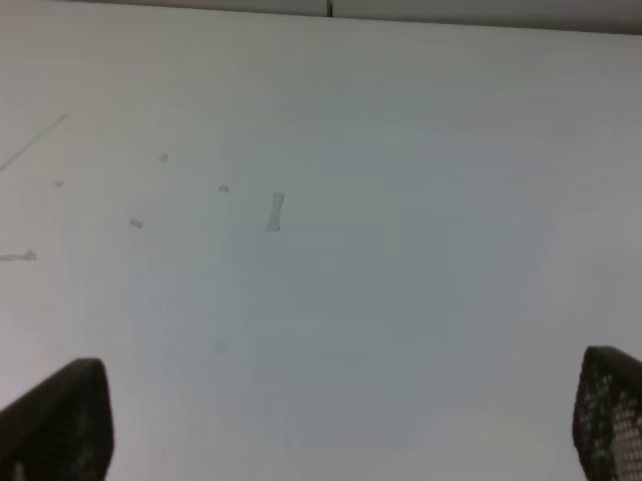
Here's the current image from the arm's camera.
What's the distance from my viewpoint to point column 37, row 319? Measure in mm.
425 mm.

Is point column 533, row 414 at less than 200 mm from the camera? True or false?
False

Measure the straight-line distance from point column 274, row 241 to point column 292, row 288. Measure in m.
Straight line: 0.046 m.

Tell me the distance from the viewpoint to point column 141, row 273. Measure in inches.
17.6 in from the camera.

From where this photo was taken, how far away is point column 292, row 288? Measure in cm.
Somewhere near 43.9 cm.

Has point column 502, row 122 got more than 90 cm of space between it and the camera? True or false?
False

